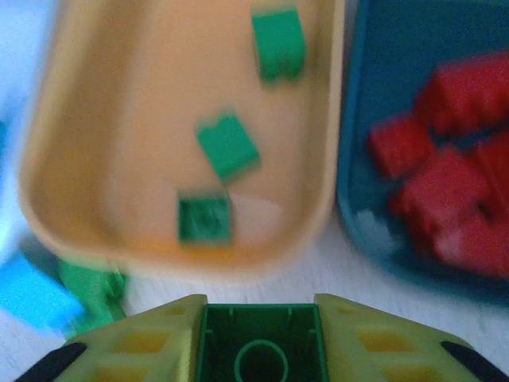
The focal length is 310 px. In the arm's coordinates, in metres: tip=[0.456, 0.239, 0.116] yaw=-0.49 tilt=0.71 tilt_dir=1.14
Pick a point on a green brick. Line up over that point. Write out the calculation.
Green brick: pixel (259, 350)
Where the gripper would land: (260, 309)
Error right in the picture ≈ 0.001 m
Error up in the picture ≈ -0.008 m
Picture right, in the arm's axes = (cos(yaw), sin(yaw)) = (cos(-0.49), sin(-0.49)) = (0.882, -0.471)
Picture up, in the arm's axes = (-sin(yaw), cos(yaw)) = (0.471, 0.882)
Move = error right * picture right + error up * picture up = 0.001 * (0.882, -0.471) + (-0.008) * (0.471, 0.882) = (-0.003, -0.008) m
New position = tip + move = (0.456, 0.239) + (-0.003, -0.008) = (0.453, 0.231) m
Length of the move = sqrt((-0.003)^2 + (-0.008)^2) = 0.009 m
Lined up before moving (within 0.02 m)? 0.009 < 0.02, so yes
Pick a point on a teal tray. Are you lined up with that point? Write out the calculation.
Teal tray: pixel (382, 48)
Where the gripper would land: (260, 309)
Error right in the picture ≈ 0.087 m
Error up in the picture ≈ 0.171 m
Picture right, in the arm's axes = (cos(yaw), sin(yaw)) = (cos(-0.49), sin(-0.49)) = (0.882, -0.471)
Picture up, in the arm's axes = (-sin(yaw), cos(yaw)) = (0.471, 0.882)
Move = error right * picture right + error up * picture up = 0.087 * (0.882, -0.471) + 0.171 * (0.471, 0.882) = (0.157, 0.110) m
New position = tip + move = (0.456, 0.239) + (0.157, 0.110) = (0.613, 0.349) m
Length of the move = sqrt(0.157^2 + 0.110^2) = 0.192 m
Lined up (within 0.02 m)? 0.192 >= 0.02, so no
